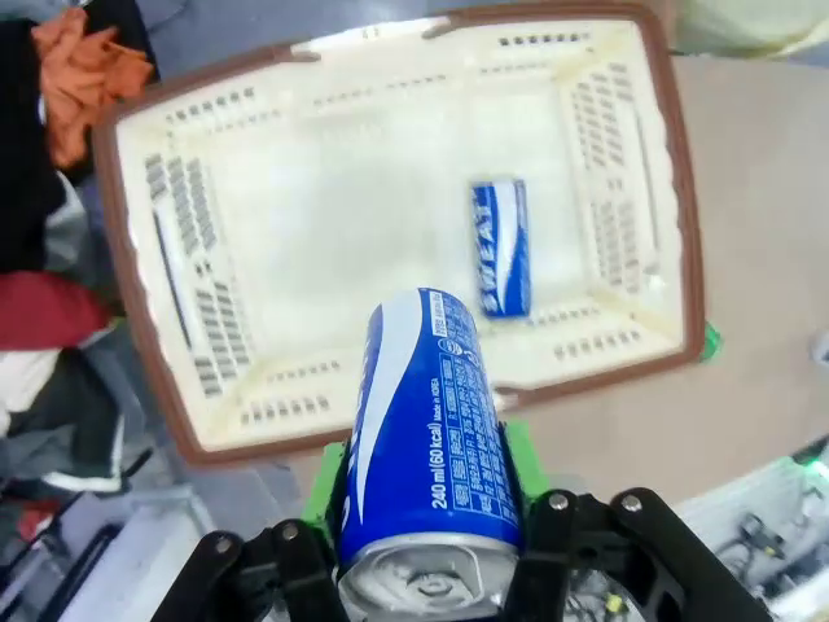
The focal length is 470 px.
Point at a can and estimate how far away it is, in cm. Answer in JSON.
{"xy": [499, 201], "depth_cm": 44.5}
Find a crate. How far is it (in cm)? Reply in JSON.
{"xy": [286, 182], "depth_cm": 44.4}
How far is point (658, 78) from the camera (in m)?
0.264
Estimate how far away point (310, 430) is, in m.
0.309
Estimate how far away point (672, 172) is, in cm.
27.8
